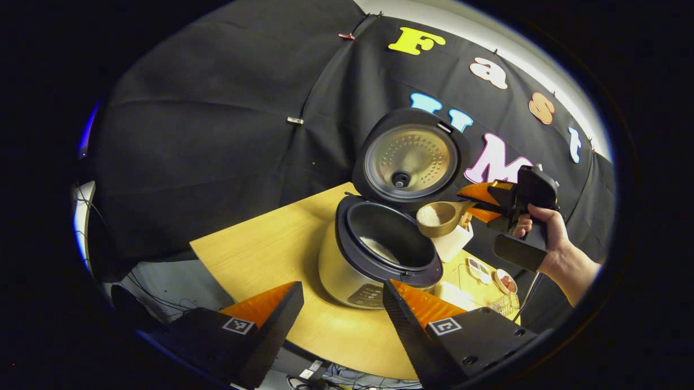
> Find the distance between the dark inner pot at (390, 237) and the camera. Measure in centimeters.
43.3 centimeters
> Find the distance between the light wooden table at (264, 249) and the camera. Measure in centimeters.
34.4 centimeters
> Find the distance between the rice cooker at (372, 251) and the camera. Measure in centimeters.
25.2 centimeters
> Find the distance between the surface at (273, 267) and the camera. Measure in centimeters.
31.0 centimeters
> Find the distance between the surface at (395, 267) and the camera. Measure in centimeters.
24.3 centimeters
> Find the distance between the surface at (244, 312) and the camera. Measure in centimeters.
7.5 centimeters
